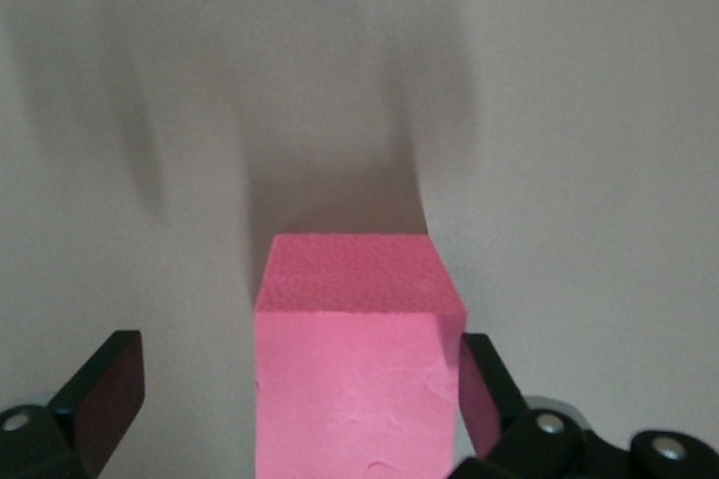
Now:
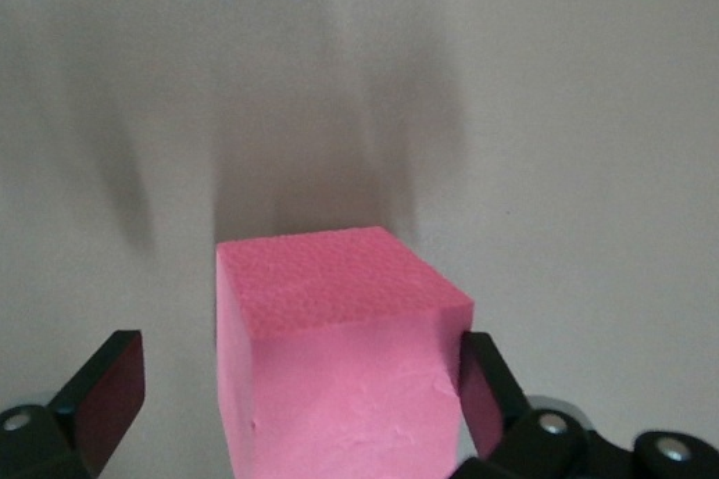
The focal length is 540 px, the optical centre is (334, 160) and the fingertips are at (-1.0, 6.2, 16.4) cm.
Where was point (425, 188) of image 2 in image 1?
[449, 187]
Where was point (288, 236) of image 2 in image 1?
[337, 235]
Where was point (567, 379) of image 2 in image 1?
[580, 382]
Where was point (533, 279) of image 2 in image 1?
[551, 285]
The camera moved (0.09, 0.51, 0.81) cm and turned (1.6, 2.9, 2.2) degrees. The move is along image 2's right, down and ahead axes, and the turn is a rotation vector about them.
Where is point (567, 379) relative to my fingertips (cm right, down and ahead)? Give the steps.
Match in image 1: (580, 382)
Lens distortion: small
Without the rotation = (580, 382) rotated by (-1.6, -2.9, -2.2) degrees = (559, 386)
Parallax in x = 559 - 567 = -8 px, too small to triangulate
Depth ≈ 21.1 cm
Right of the camera ≈ 9.2 cm
Down from the camera ≈ 8.7 cm
Offset = (right, down, depth) - fingertips = (9.2, 8.7, 21.1) - (-1.0, 6.2, 16.4) = (10.2, 2.5, 4.7) cm
Would the fingertips close on that exact spot? no
